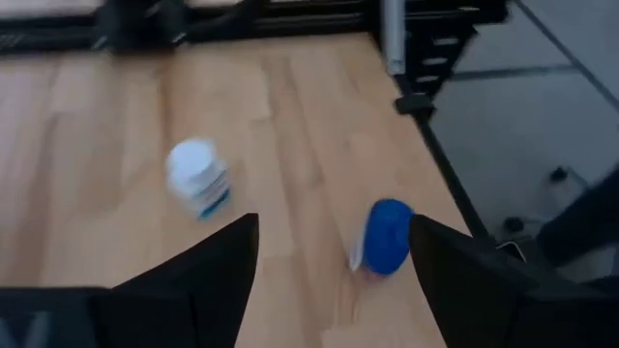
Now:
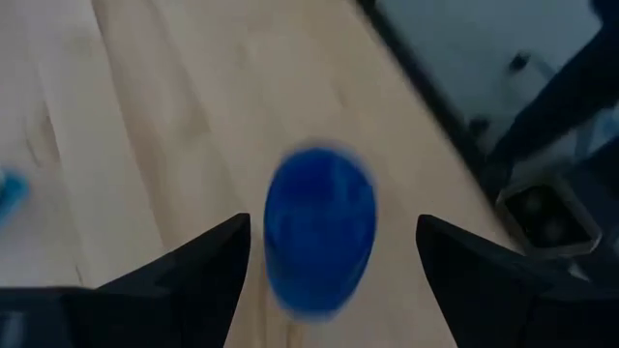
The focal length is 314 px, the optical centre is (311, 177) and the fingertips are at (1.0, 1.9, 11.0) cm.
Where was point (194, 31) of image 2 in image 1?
[322, 126]
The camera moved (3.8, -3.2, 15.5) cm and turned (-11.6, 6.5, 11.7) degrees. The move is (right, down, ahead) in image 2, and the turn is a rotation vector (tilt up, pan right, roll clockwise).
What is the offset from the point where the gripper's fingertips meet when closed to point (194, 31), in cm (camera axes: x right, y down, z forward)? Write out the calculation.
Match in image 1: (322, 126)
Lens distortion: small
Without the rotation = (322, 126) rotated by (11.6, -6.5, -11.7) degrees = (268, 60)
Parallax in x = 268 − 194 = 74 px
Pixels from centre = 268 − 311 = -43 px
Depth = (focal length × move right − pixels from centre × move ahead) ÷ parallax = (314 × 3.8 − (-43) × 15.5) ÷ 74 = (1193.2 − (-666.5)) ÷ 74 = 1859.7 ÷ 74 = 25.1 cm
Right of the camera = (x − centre x) × depth ÷ focal length = (194 − 311) × 25.1 ÷ 314 = -9.4 cm
Down from the camera = (y − centre y) × depth ÷ focal length = (31 − 177) × 25.1 ÷ 314 = -11.7 cm
Offset = (right, down, depth) − fingertips = (-9.4, -11.7, 25.1) − (1.0, 1.9, 11.0) = (-10.4, -13.6, 14.1) cm
If I closed now, would that point be between the fingertips? no
